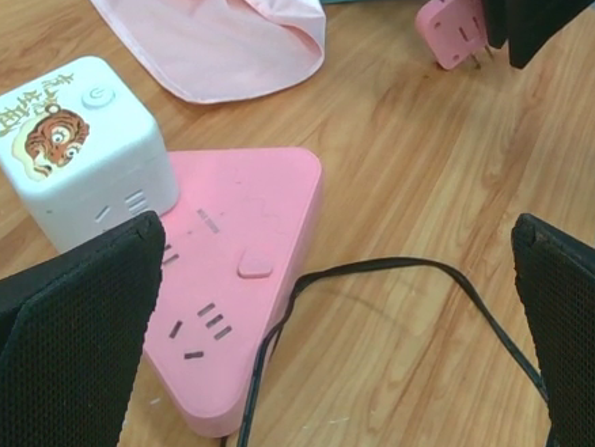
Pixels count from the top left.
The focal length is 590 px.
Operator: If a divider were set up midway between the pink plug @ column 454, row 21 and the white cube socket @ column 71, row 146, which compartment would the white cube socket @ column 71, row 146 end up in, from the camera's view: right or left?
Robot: left
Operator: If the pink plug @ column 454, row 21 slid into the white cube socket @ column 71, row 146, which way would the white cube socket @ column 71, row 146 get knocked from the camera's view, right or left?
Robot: left
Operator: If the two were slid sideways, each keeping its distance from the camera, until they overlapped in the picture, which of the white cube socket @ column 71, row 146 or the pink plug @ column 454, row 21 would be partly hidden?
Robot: the pink plug
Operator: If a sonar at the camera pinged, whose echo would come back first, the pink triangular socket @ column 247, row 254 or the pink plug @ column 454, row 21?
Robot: the pink triangular socket
